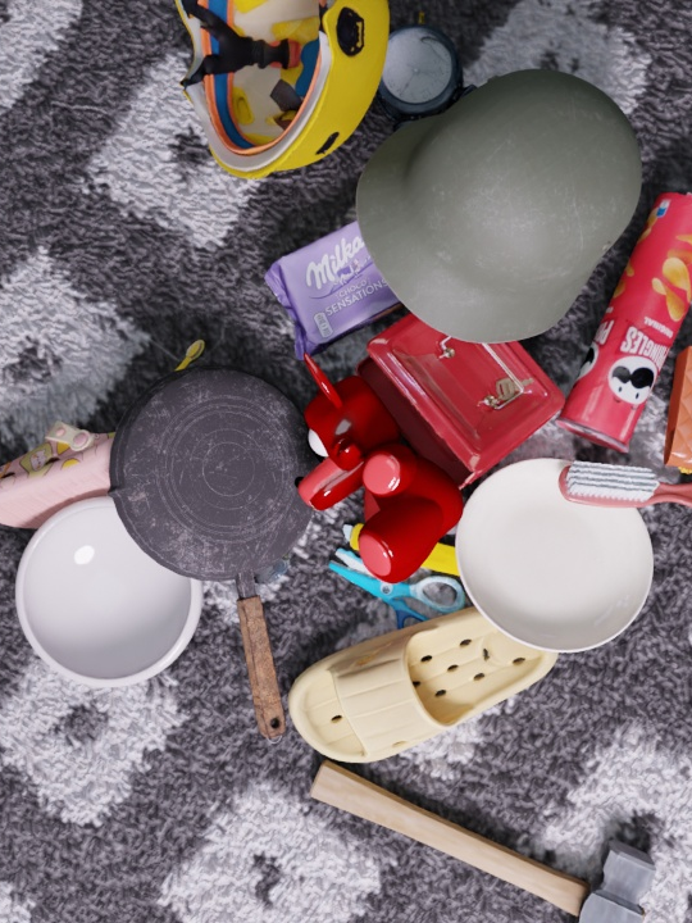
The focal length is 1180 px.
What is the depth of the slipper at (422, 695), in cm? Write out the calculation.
Opposite edges: (318, 753), (555, 652)
True size across the line of sight ≈ 23.5 cm
Size in the image = √((555 - 318)² + (753 - 652)²) = 258 px
Depth = focal length · true size / size in the image = 1180 · 23.5 / 258 = 107.5 cm
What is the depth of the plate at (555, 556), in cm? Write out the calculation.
Opposite edges: (457, 555), (653, 555)
True size across the line of sight ≈ 17.9 cm
Size in the image = 653 - 457 = 196 px
Depth = focal length · true size / size in the image = 1180 · 17.9 / 196 = 107.8 cm
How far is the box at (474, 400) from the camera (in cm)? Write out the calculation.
Opposite edges: (403, 316), (513, 450)
True size across the line of sight ≈ 16.0 cm
Size in the image = √((513 - 403)² + (450 - 316)²) = 173 px
Depth = focal length · true size / size in the image = 1180 · 16.0 / 173 = 109.1 cm
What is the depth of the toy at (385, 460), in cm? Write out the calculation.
Opposite edges: (306, 355), (452, 527)
True size across the line of sight ≈ 20.0 cm
Size in the image = √((452 - 306)² + (527 - 355)²) = 226 px
Depth = focal length · true size / size in the image = 1180 · 20.0 / 226 = 104.4 cm
